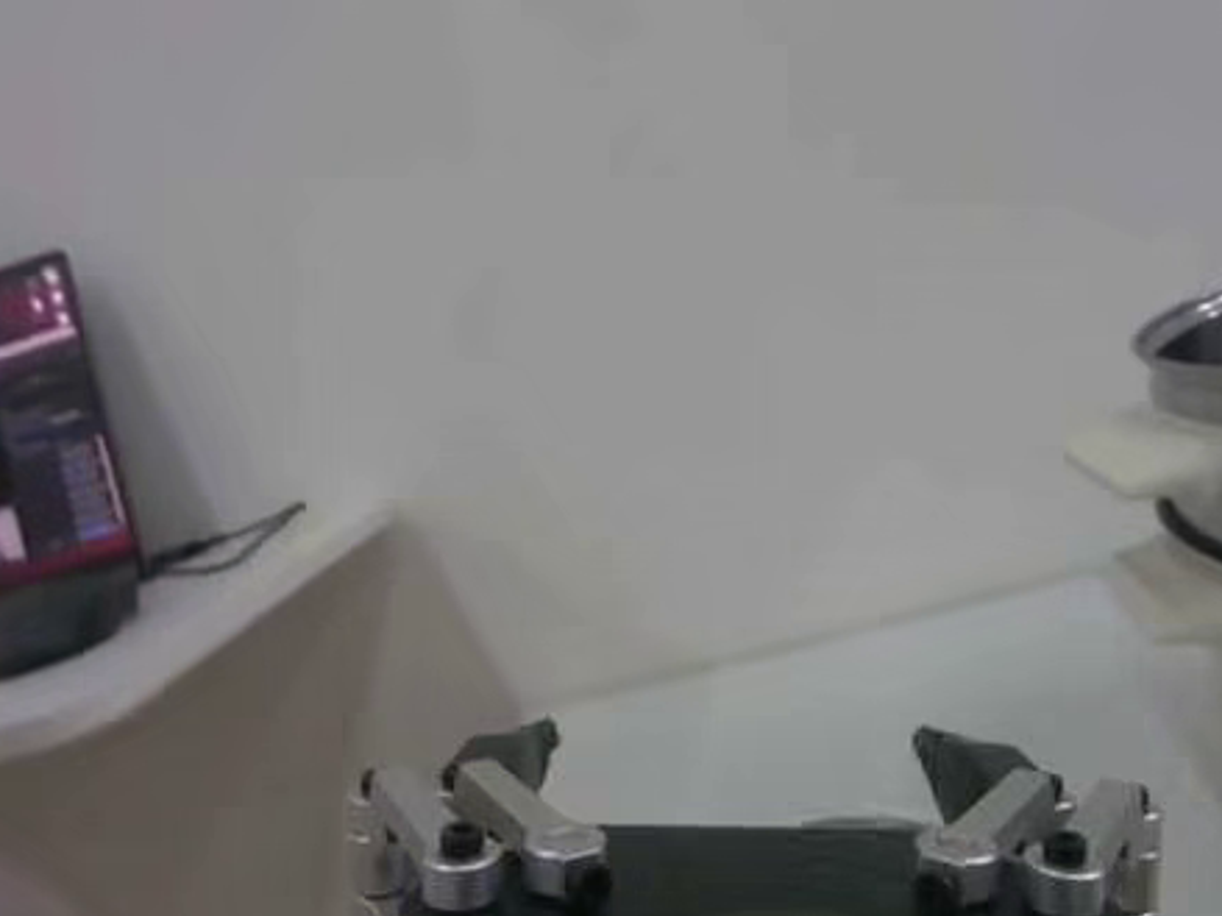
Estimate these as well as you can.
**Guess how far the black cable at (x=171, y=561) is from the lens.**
Approximately 28.3 inches.

